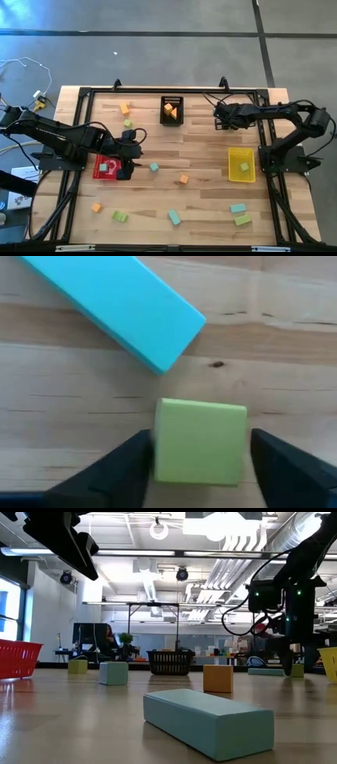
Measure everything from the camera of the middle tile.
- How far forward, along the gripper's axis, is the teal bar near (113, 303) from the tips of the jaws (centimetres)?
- 1.0 centimetres or so.
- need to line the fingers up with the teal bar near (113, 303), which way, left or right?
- I'd say left.
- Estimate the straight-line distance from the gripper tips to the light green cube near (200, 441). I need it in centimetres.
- I estimate 2.1 centimetres.
